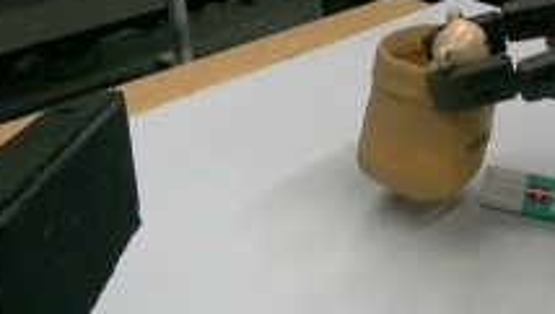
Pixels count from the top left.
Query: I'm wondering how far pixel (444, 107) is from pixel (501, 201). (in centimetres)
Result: approximately 9.7 cm
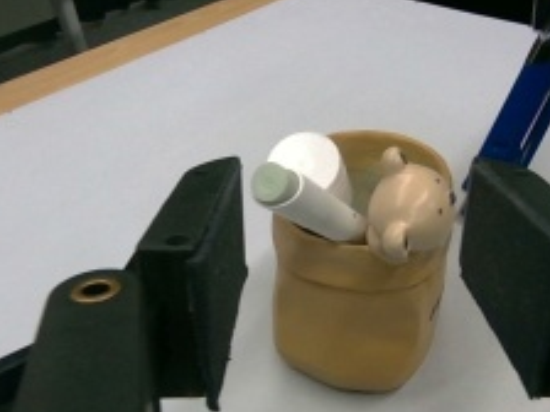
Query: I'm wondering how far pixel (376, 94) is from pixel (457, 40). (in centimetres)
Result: approximately 13.0 cm
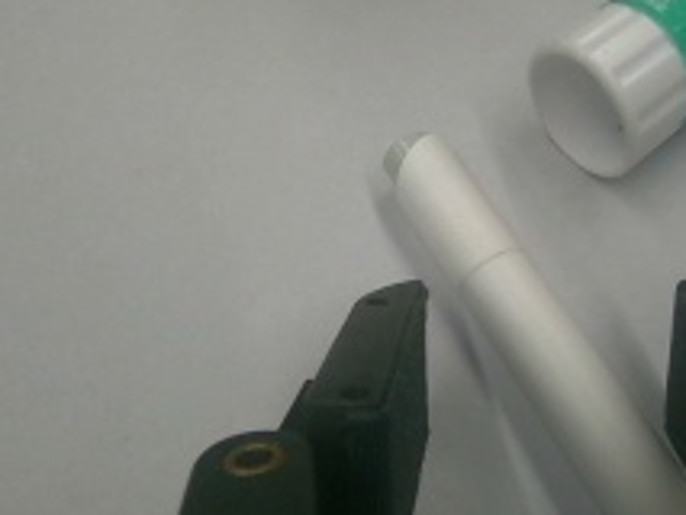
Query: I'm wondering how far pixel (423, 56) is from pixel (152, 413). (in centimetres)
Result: approximately 8.3 cm
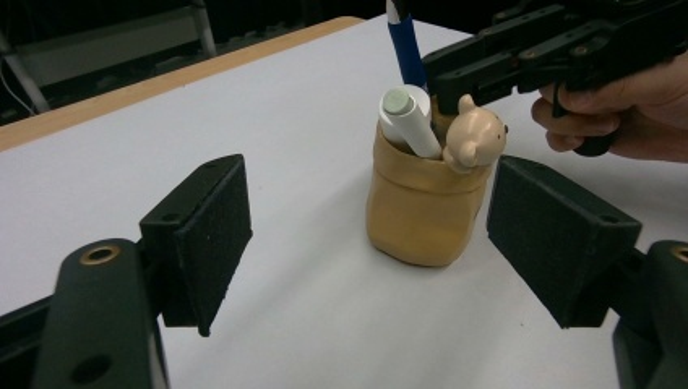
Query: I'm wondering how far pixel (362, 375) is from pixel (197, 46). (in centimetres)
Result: approximately 231.0 cm
